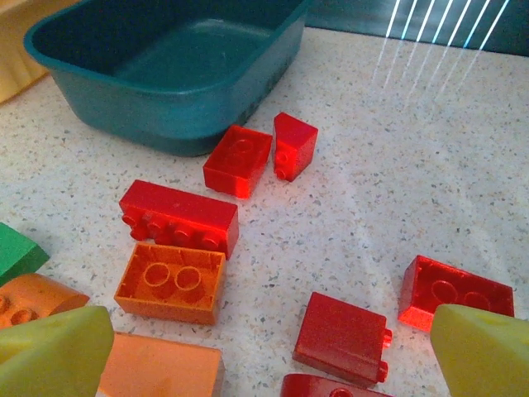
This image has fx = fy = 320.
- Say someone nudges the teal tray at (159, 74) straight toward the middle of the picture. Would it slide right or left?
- right
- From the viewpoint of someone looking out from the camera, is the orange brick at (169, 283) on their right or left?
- left
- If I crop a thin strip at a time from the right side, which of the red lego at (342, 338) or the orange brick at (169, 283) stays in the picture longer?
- the orange brick
